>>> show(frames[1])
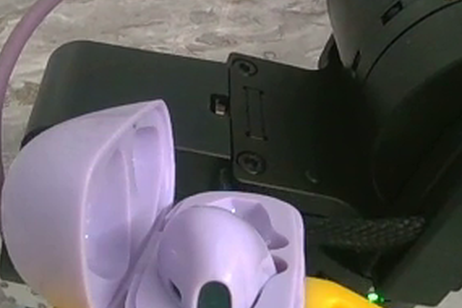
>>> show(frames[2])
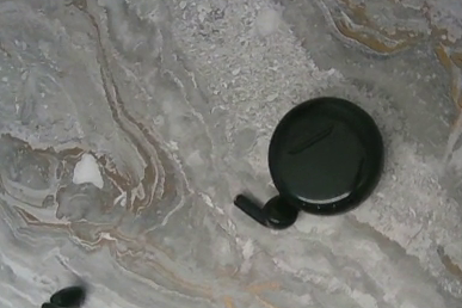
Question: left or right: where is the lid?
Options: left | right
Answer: right

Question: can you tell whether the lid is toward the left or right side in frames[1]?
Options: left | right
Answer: left

